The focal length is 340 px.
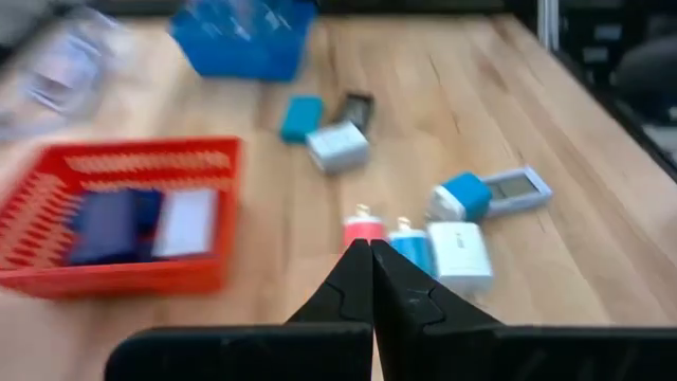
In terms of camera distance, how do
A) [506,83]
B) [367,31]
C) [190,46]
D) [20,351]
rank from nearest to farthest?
[20,351], [190,46], [506,83], [367,31]

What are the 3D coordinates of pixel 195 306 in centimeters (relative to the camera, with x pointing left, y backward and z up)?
(10.0, -23.2, -7.7)

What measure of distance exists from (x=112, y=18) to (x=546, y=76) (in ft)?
2.08

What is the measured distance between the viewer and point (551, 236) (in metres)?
0.28

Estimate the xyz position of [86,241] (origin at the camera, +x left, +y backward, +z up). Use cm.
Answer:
(18.3, -24.3, -3.4)

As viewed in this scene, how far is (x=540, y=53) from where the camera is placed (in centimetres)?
48.8

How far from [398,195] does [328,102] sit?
0.509 ft

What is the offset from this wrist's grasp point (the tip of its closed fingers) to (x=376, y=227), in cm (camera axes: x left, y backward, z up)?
(-1.4, -13.4, -0.4)

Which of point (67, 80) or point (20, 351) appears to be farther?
point (67, 80)

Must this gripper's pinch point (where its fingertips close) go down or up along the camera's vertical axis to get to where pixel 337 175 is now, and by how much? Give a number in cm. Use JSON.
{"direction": "up", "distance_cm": 3.6}

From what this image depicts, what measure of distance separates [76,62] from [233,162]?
304mm

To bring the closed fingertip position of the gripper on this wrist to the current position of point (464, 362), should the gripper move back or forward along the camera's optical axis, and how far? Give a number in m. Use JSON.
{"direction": "back", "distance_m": 0.065}

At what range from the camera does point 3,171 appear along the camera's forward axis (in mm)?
310

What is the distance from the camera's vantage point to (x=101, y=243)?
24.1 cm

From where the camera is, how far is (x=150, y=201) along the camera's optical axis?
0.27m

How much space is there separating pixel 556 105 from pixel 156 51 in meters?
0.52

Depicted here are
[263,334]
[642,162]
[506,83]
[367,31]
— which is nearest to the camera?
[263,334]

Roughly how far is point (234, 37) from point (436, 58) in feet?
0.87

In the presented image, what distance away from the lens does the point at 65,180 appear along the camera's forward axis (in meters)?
0.26

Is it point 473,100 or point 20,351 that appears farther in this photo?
point 473,100

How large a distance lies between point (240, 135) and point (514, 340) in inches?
13.66

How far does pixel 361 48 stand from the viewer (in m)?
0.48

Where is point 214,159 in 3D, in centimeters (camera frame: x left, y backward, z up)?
(10.1, -27.0, 2.7)

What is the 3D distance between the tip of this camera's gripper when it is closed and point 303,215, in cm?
18.2

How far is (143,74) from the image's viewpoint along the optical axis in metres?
0.42

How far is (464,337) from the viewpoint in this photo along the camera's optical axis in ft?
0.15

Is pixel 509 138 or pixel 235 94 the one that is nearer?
pixel 509 138
